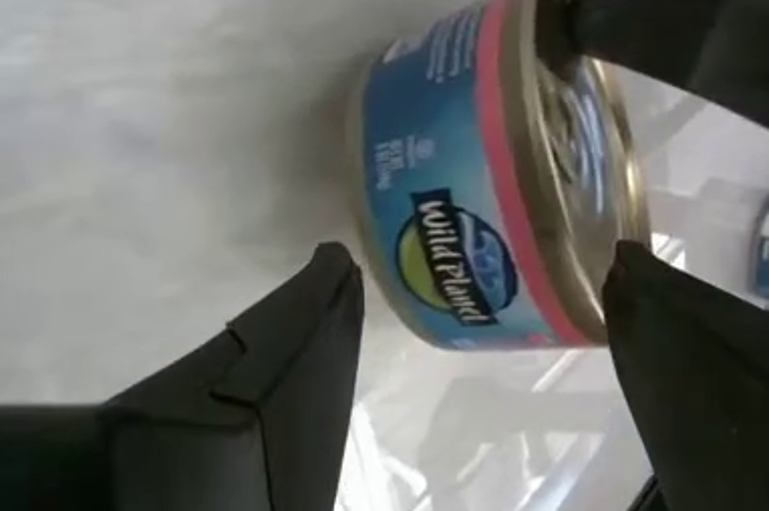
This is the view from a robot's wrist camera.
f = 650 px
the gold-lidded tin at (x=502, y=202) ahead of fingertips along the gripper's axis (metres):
0.014
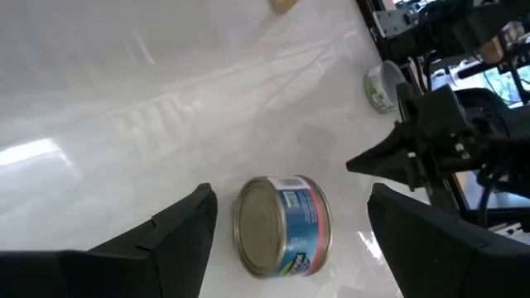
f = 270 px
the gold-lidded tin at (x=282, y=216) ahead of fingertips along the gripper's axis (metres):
0.064
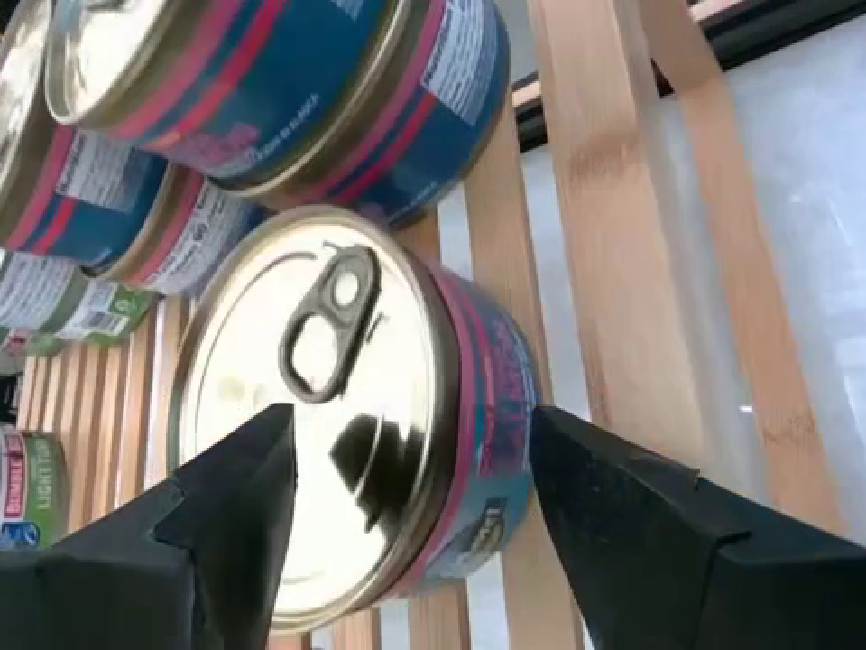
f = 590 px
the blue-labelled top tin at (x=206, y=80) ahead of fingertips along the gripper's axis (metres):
0.034
